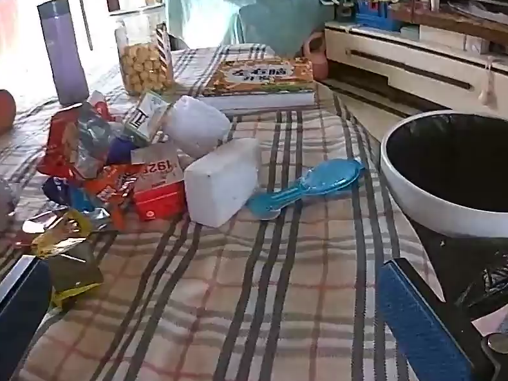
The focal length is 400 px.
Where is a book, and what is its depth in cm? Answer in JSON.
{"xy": [251, 85], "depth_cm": 56.5}
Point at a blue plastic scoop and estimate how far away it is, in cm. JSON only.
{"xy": [333, 176], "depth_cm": 33.5}
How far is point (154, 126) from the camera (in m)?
0.392
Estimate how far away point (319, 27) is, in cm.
201.6
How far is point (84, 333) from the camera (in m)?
0.236
